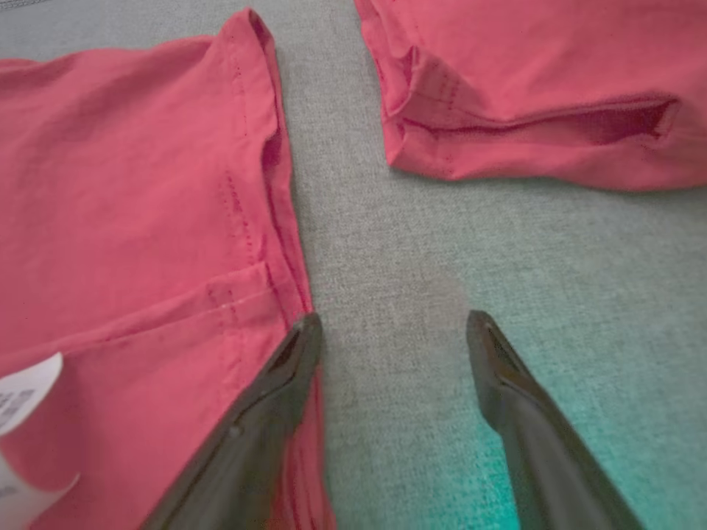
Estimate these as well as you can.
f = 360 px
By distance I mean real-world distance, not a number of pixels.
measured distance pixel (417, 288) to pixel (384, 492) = 5.5cm
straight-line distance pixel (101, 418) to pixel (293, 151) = 10.3cm
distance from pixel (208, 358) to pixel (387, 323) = 5.0cm
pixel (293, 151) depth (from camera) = 14.1cm
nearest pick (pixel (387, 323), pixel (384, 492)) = pixel (384, 492)
